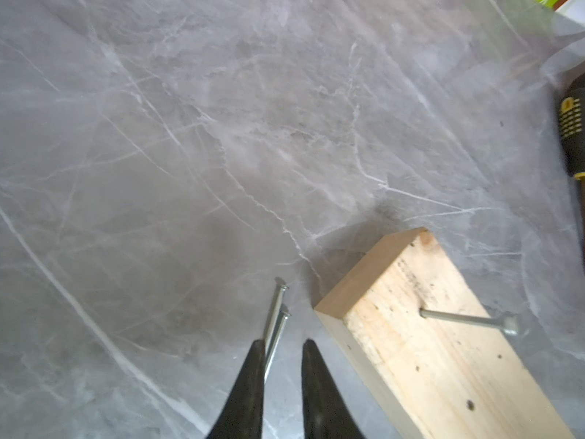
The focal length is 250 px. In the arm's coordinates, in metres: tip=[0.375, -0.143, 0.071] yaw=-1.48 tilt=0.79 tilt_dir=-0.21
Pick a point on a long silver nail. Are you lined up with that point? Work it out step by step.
Long silver nail: pixel (506, 323)
Where the gripper would land, going straight down: (254, 332)
Gap right in the picture ≈ 0.084 m
Gap up in the picture ≈ 0.010 m
Picture right, in the arm's axes = (cos(yaw), sin(yaw)) = (cos(-1.48), sin(-1.48)) = (0.091, -0.996)
Picture up, in the arm's axes = (-sin(yaw), cos(yaw)) = (0.996, 0.091)
Move = gap right × picture right + gap up × picture up = 0.084 × (0.091, -0.996) + 0.010 × (0.996, 0.091) = (0.018, -0.083) m
New position = tip + move = (0.375, -0.143) + (0.018, -0.083) = (0.393, -0.226) m
Distance to move = √(0.018² + (-0.083)²) = 0.085 m
Lined up (within 0.02 m)? 0.085 ≥ 0.02, so no
